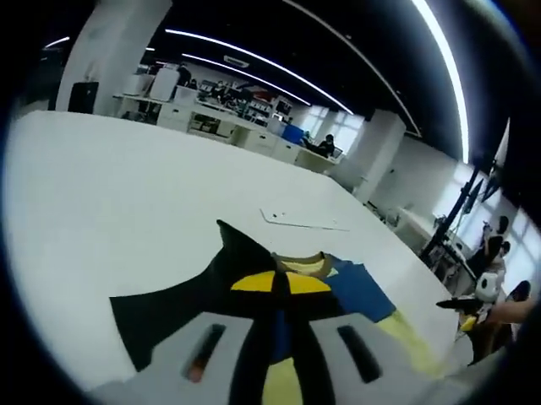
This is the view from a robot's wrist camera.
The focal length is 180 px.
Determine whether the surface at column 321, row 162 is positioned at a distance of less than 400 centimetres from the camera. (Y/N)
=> Y.
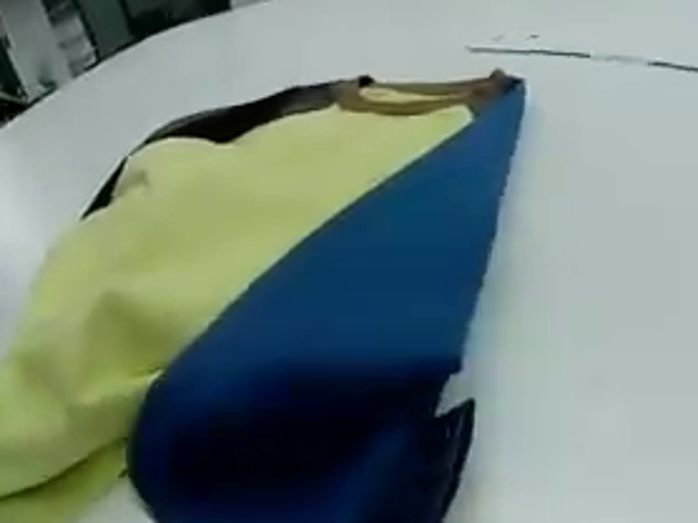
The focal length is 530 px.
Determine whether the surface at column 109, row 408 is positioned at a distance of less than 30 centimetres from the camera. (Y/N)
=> Y.
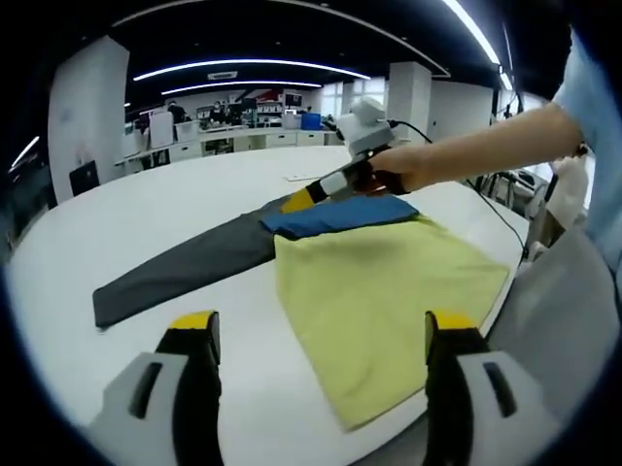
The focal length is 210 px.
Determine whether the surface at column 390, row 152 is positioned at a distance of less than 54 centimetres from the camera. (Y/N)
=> Y.
